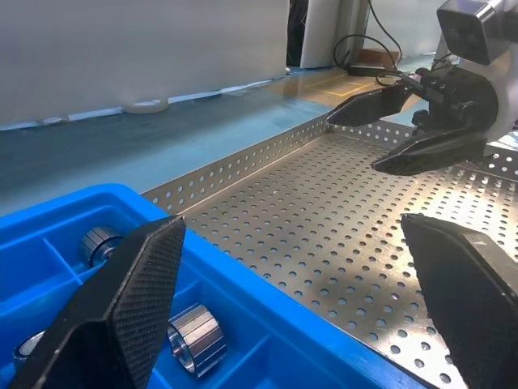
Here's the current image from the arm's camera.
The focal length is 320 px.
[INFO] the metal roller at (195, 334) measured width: 30 millimeters
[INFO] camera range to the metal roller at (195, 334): 170 millimeters
